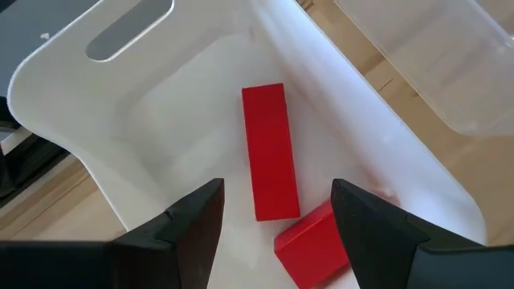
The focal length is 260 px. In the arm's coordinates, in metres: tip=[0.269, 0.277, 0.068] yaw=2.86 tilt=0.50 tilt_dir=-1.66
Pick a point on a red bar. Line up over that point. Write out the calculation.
Red bar: at (269, 150)
Spot straight below the gripper: (284, 189)
Error right in the picture ≈ -0.011 m
Error up in the picture ≈ 0.026 m
Picture right, in the arm's axes = (cos(yaw), sin(yaw)) = (cos(2.86), sin(2.86)) = (-0.961, 0.278)
Picture up, in the arm's axes = (-sin(yaw), cos(yaw)) = (-0.278, -0.961)
Move = error right × picture right + error up × picture up = -0.011 × (-0.961, 0.278) + 0.026 × (-0.278, -0.961) = (0.003, -0.028) m
Target = tip + move = (0.269, 0.277) + (0.003, -0.028) = (0.272, 0.249) m
Distance to move = √(0.003² + (-0.028)²) = 0.028 m
Lined up already (within 0.02 m)? 0.028 ≥ 0.02, so no
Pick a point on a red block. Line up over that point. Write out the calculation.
Red block: at (309, 242)
Spot straight below the gripper: (284, 189)
Error right in the picture ≈ 0.014 m
Error up in the picture ≈ -0.031 m
Picture right, in the arm's axes = (cos(yaw), sin(yaw)) = (cos(2.86), sin(2.86)) = (-0.961, 0.278)
Picture up, in the arm's axes = (-sin(yaw), cos(yaw)) = (-0.278, -0.961)
Move = error right × picture right + error up × picture up = 0.014 × (-0.961, 0.278) + (-0.031) × (-0.278, -0.961) = (-0.005, 0.034) m
Target = tip + move = (0.269, 0.277) + (-0.005, 0.034) = (0.264, 0.311) m
Distance to move = √((-0.005)² + 0.034²) = 0.034 m
Lined up already (within 0.02 m)? 0.034 ≥ 0.02, so no
